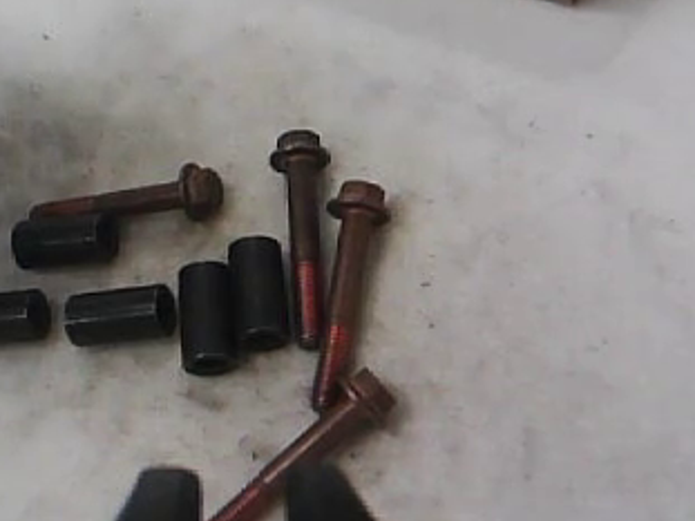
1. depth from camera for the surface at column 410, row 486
12.6 inches
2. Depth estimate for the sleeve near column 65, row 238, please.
14.5 inches
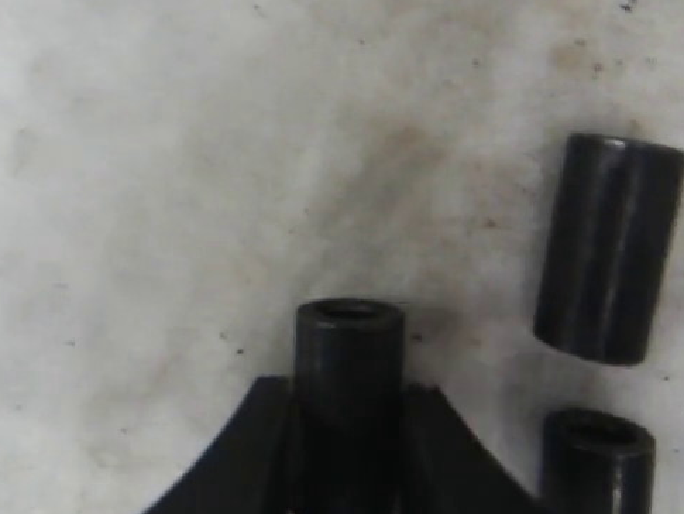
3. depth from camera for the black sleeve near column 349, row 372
4.1 inches
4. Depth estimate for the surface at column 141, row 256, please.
4.9 inches
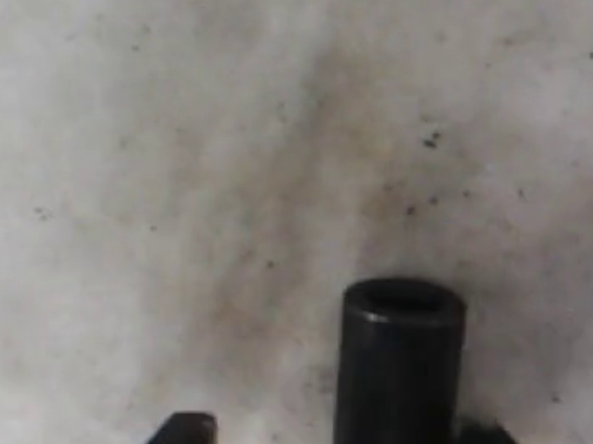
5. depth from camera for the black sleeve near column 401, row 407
4.6 inches
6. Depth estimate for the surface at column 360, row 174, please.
4.8 inches
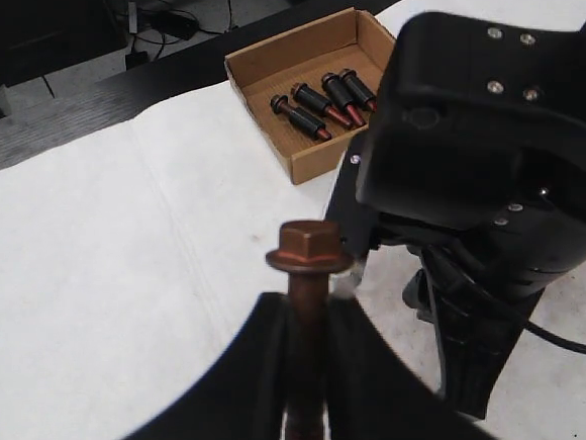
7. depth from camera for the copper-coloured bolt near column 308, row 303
4.2 inches
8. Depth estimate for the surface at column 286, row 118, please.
19.2 inches
